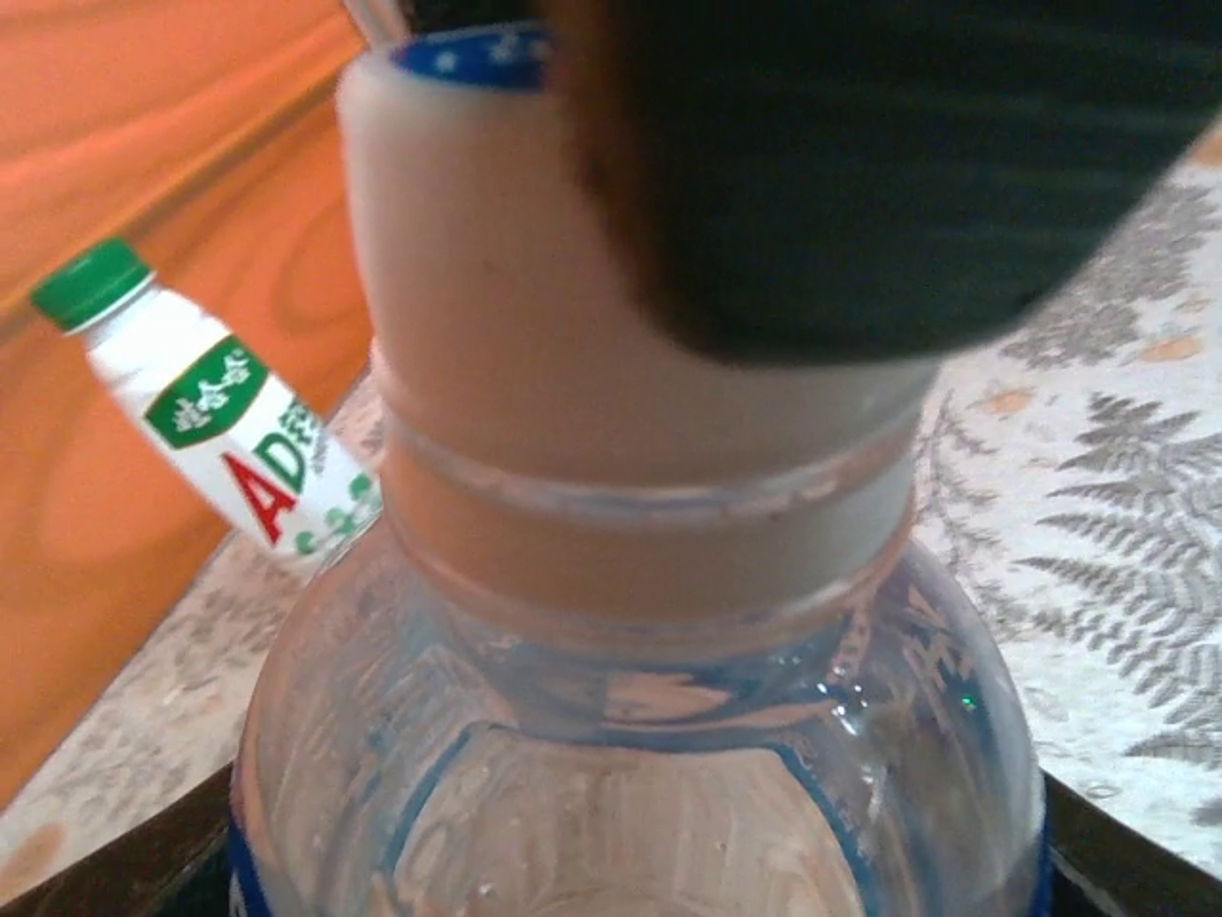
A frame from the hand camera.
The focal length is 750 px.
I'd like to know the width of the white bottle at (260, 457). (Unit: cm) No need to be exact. About 5 cm.
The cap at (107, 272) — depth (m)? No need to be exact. Maybe 0.28 m.
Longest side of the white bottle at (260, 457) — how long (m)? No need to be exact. I'd say 0.15 m.
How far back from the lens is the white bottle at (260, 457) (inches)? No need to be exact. About 12 in from the camera.
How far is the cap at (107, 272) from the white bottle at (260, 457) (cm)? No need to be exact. Close to 9 cm.
